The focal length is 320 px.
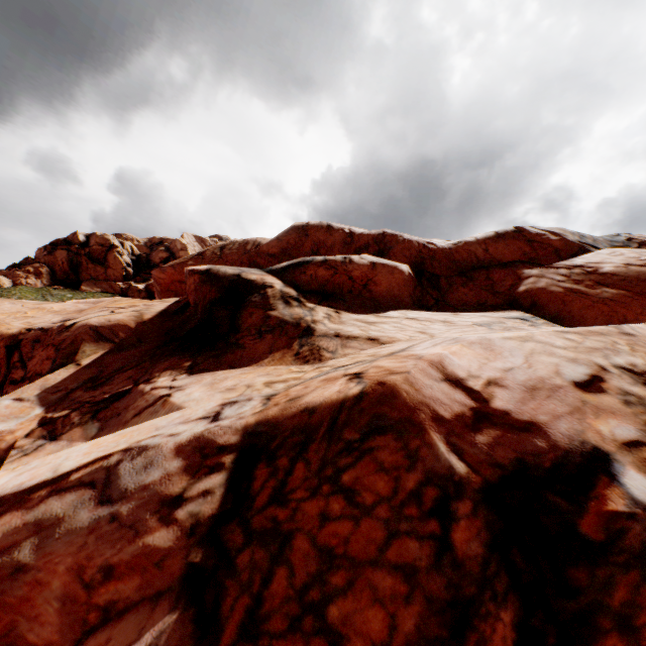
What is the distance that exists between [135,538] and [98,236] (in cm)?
7510

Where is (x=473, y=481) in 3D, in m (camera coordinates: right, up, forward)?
(1.63, -1.71, 3.48)

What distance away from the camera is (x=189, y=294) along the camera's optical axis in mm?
15609

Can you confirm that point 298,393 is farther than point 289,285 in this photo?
No

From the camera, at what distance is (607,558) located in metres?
3.13

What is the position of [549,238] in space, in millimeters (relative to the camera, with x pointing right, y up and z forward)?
(12201, 4538, 17391)

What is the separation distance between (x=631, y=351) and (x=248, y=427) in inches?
262

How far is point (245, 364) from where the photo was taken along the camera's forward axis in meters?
10.4

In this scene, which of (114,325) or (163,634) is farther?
(114,325)

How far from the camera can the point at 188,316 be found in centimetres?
1543

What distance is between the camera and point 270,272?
16.4 metres

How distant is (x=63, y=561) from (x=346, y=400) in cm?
413

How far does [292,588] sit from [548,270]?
1684 centimetres

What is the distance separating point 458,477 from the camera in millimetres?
3521

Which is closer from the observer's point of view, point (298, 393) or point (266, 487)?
point (266, 487)

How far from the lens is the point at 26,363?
13938mm

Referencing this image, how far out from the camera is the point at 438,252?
1802 cm

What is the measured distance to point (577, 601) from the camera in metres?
3.15

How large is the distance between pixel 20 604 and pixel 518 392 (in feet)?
23.1

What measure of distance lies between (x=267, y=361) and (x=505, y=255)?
575 inches

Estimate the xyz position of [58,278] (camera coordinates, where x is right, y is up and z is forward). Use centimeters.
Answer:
(-4781, 810, 5828)

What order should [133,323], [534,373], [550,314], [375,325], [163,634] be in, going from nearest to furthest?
[163,634] → [534,373] → [375,325] → [550,314] → [133,323]

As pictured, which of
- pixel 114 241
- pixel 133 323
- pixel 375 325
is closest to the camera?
pixel 375 325
